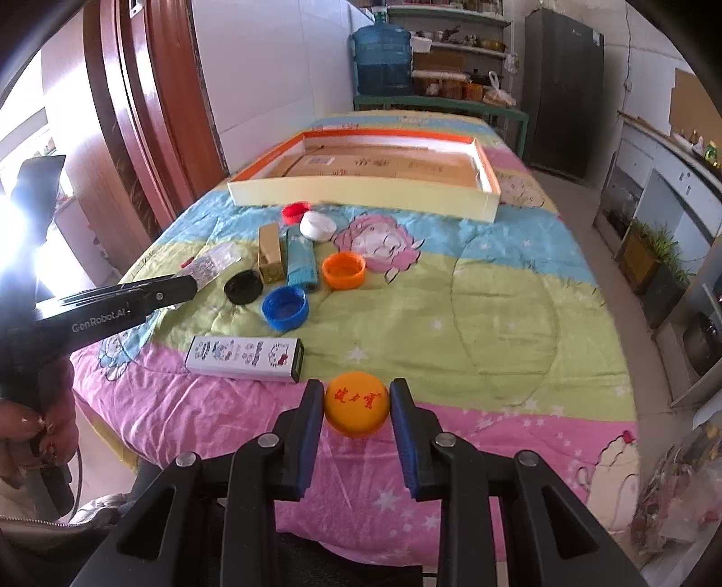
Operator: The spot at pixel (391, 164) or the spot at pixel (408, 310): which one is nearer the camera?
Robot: The spot at pixel (408, 310)
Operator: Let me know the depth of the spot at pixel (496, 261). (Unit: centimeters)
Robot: About 20.5 centimetres
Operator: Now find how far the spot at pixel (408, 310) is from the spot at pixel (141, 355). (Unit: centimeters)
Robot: About 20.8 centimetres
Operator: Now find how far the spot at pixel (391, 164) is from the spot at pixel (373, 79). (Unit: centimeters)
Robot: About 107.7 centimetres
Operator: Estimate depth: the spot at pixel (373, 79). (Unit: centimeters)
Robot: About 93.4 centimetres
